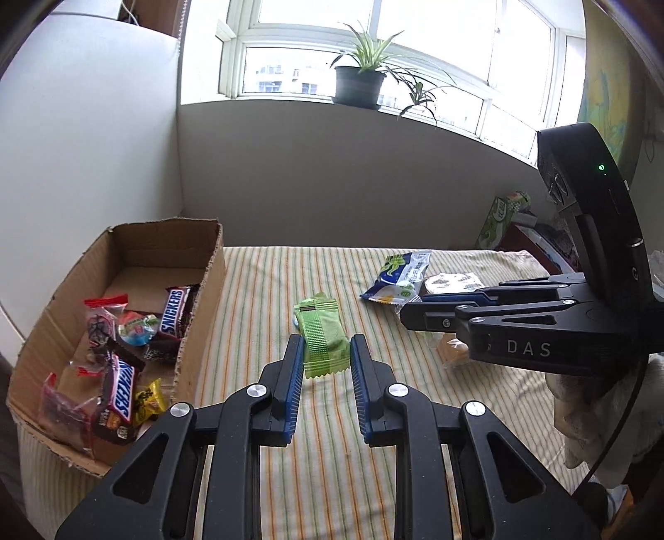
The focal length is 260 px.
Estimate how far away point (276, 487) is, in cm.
12.6
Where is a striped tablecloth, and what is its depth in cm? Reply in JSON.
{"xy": [265, 290], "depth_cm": 27.2}
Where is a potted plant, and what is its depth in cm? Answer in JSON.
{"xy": [358, 81], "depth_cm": 53.5}
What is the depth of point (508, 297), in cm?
13.8
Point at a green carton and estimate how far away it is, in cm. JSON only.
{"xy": [500, 214], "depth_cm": 80.2}
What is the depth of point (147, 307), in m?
0.221
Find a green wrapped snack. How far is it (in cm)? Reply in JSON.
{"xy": [323, 342], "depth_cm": 11.9}
